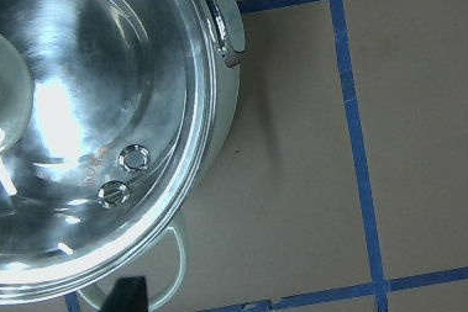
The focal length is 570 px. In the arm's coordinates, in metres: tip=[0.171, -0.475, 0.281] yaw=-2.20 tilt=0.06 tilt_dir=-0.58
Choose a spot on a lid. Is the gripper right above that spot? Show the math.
Lid: pixel (14, 201)
Spot straight below the gripper: (293, 134)
Error right in the picture ≈ -0.182 m
Error up in the picture ≈ -0.029 m
Picture right, in the arm's axes = (cos(yaw), sin(yaw)) = (cos(-2.20), sin(-2.20)) = (-0.589, -0.808)
Picture up, in the arm's axes = (-sin(yaw), cos(yaw)) = (0.808, -0.589)
Move = error right × picture right + error up × picture up = -0.182 × (-0.589, -0.808) + (-0.029) × (0.808, -0.589) = (0.084, 0.164) m
Goal = tip + move = (0.171, -0.475) + (0.084, 0.164) = (0.255, -0.311) m
Length of the move = √(0.084² + 0.164²) = 0.184 m
Lined up (within 0.02 m)? 0.184 ≥ 0.02, so no
